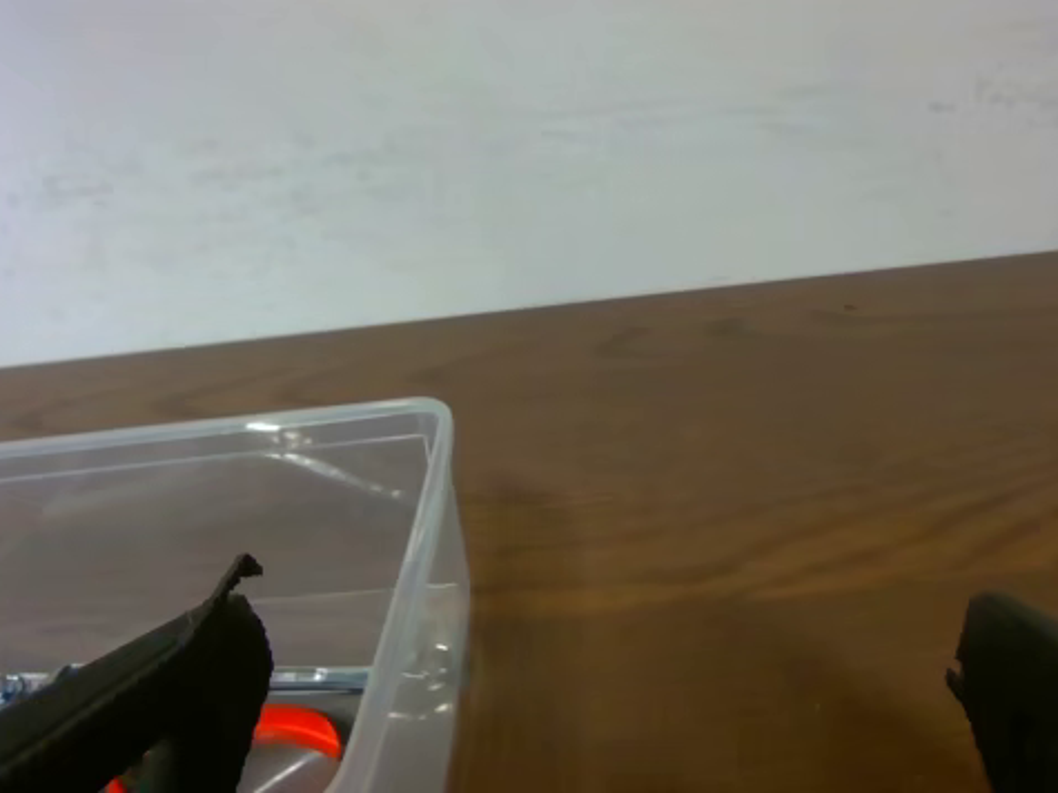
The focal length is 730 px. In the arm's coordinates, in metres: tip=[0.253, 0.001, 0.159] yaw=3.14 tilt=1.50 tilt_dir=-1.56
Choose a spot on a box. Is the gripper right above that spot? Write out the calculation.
Box: at (74, 535)
Where the gripper would land: below the picture
Offset right in the picture ≈ -0.258 m
Offset up in the picture ≈ 0.186 m
Picture right, in the arm's axes = (cos(yaw), sin(yaw)) = (cos(3.14), sin(3.14)) = (-1.000, 0.002)
Picture up, in the arm's axes = (-sin(yaw), cos(yaw)) = (-0.002, -1.000)
Move = offset right × picture right + offset up × picture up = -0.258 × (-1.000, 0.002) + 0.186 × (-0.002, -1.000) = (0.258, -0.187) m
Target = tip + move = (0.253, 0.001) + (0.258, -0.187) = (0.511, -0.186) m
Length of the move = √(0.258² + (-0.187)²) = 0.319 m
Lined up (within 0.02 m)? 0.319 ≥ 0.02, so no
